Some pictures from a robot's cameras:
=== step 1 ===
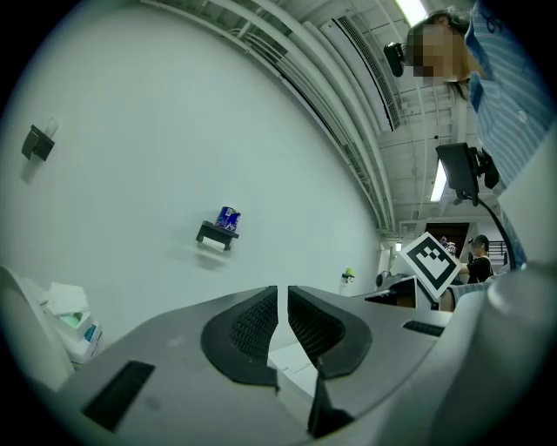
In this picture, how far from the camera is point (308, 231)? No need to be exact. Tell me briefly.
111 cm, roughly.

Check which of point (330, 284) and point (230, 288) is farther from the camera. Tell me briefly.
Point (330, 284) is more distant.

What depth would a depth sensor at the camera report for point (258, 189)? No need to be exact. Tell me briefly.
Around 80 cm.

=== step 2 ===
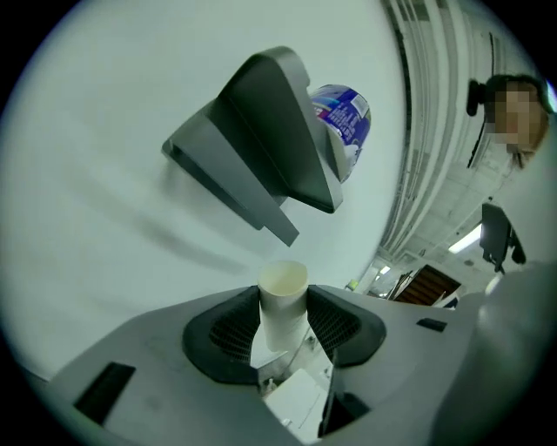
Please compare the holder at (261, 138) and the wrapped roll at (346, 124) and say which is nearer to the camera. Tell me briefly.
The wrapped roll is the nearer one.

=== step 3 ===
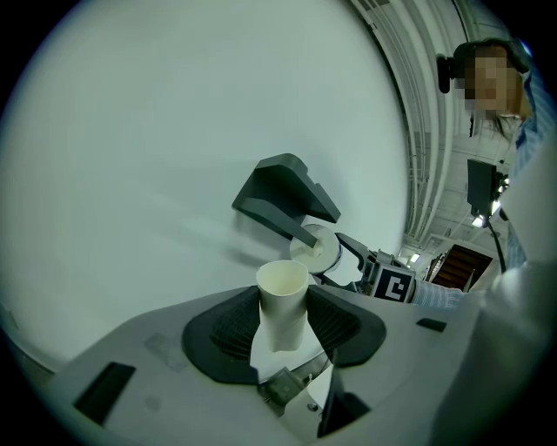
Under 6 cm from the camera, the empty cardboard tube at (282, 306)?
No.

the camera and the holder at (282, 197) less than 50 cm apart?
Yes.

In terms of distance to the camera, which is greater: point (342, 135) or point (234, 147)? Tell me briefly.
point (342, 135)

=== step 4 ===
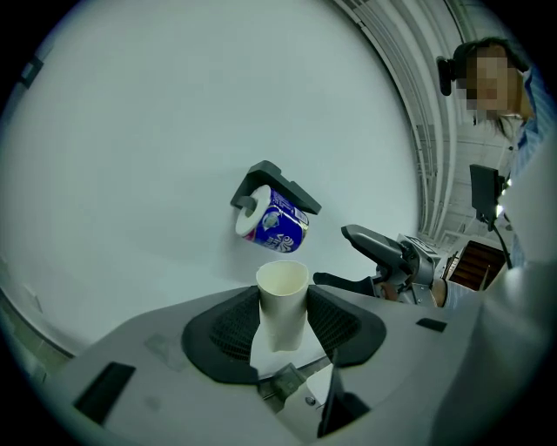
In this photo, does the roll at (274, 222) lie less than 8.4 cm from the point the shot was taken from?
No.

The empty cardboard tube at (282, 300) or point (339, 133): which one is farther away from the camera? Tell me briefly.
Farther: point (339, 133)

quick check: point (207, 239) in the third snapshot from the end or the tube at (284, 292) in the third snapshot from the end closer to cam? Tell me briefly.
Closer: the tube at (284, 292) in the third snapshot from the end

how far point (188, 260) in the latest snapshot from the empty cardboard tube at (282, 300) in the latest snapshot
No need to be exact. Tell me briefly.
That's roughly 27 cm.

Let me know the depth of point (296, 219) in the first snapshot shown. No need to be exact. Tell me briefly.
The camera is 101 cm from point (296, 219) in the first snapshot shown.

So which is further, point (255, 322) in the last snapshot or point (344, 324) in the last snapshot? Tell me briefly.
Point (255, 322) in the last snapshot is further.

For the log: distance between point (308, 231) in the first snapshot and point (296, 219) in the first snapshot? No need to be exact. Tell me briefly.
Somewhere around 18 cm.

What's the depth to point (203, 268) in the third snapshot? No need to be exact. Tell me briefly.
21 cm or so.

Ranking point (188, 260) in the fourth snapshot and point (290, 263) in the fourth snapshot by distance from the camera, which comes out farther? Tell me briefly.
Point (188, 260) in the fourth snapshot is further.

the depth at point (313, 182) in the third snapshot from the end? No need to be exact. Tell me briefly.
Its depth is about 14 cm.

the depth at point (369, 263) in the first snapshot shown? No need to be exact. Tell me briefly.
It's roughly 267 cm from the lens.

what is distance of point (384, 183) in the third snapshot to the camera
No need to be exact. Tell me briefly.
Roughly 66 cm.

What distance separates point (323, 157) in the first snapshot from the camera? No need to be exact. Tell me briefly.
134 cm, roughly.

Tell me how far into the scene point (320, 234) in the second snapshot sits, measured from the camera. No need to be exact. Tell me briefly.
I'd say 36 cm.

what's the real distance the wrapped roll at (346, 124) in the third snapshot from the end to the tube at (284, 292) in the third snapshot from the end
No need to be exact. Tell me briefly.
About 15 cm, straight-line.

